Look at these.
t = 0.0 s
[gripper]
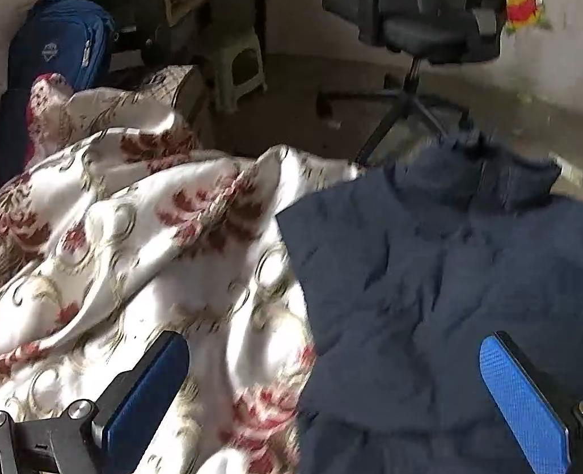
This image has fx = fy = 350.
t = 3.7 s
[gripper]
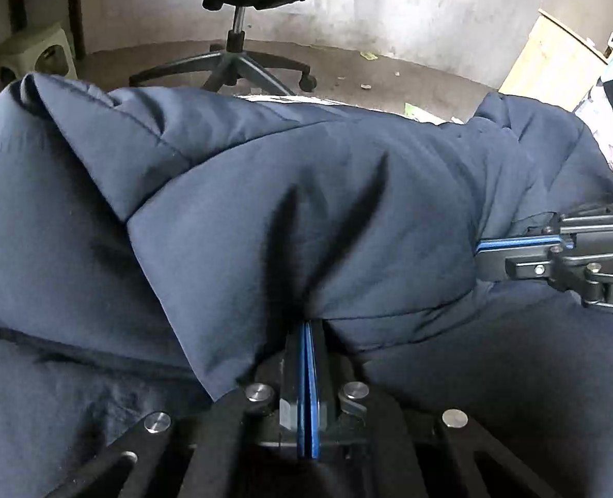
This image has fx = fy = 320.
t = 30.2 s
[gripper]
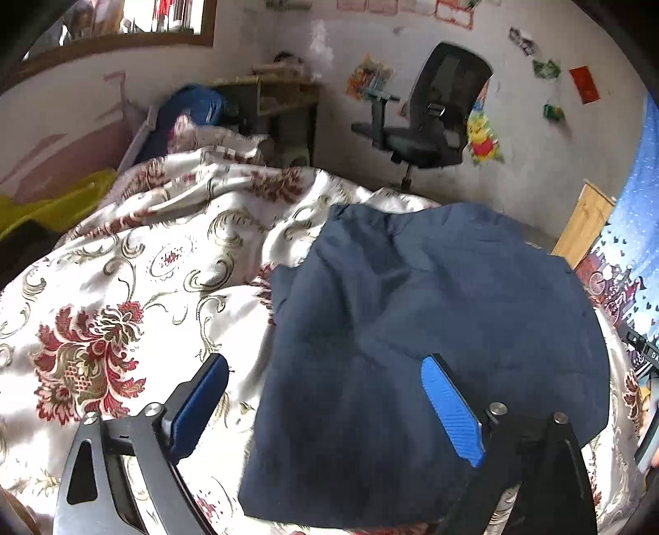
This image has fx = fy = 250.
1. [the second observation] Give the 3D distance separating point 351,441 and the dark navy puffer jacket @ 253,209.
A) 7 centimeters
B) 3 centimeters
A
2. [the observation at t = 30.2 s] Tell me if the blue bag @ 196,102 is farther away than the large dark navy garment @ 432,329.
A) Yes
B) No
A
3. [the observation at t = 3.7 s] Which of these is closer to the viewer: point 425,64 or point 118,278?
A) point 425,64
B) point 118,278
B
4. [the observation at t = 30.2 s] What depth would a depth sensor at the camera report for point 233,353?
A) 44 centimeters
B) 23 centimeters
B
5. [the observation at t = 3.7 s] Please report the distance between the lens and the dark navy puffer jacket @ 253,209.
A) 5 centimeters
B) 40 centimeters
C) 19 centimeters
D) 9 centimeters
D
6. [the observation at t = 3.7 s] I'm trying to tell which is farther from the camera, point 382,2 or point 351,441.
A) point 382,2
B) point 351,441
A
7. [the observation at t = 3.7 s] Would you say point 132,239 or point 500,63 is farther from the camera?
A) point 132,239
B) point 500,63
B
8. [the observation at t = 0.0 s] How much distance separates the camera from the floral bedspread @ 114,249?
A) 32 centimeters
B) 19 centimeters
A
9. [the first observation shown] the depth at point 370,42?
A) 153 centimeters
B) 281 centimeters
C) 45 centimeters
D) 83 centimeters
D
